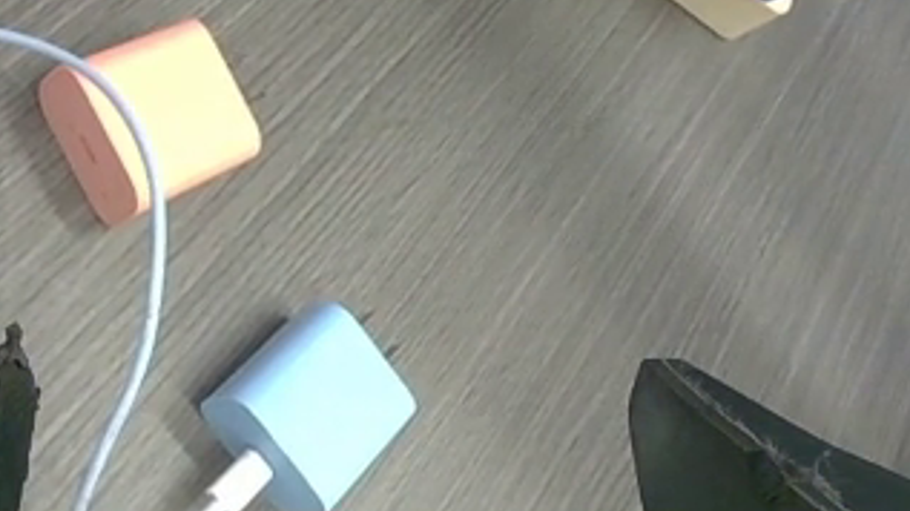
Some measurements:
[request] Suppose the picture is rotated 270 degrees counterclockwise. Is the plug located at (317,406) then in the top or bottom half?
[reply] top
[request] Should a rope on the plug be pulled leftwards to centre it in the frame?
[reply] no
